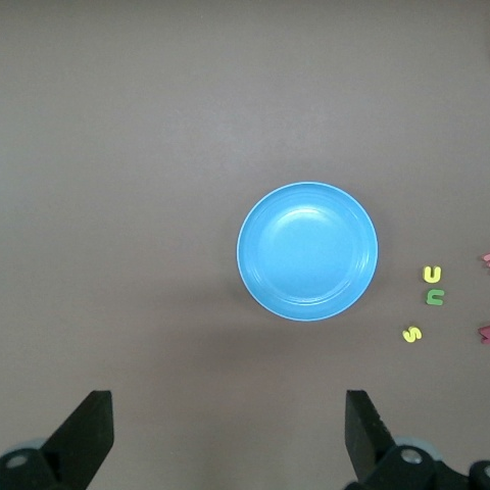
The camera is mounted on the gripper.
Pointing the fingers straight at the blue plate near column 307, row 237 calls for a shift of 85 mm right and 44 mm up.
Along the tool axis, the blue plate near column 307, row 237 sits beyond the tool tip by 414 mm.
